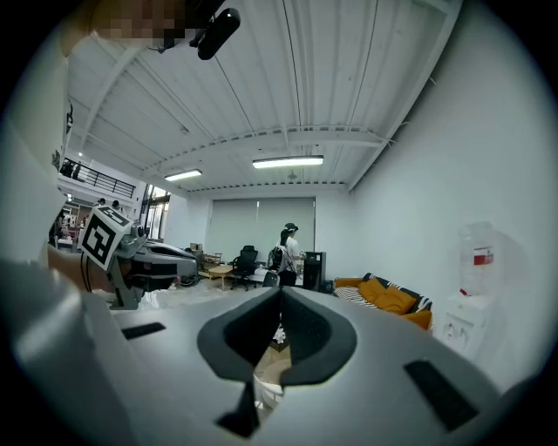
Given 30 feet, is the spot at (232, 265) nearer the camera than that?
yes
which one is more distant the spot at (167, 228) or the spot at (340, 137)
spot at (167, 228)
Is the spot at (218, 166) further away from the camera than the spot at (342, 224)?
no
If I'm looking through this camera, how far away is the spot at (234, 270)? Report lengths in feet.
11.3
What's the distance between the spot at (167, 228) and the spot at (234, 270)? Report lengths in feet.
12.9
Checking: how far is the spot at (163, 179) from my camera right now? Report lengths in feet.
11.2
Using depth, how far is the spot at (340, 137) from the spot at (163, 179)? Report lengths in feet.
16.8
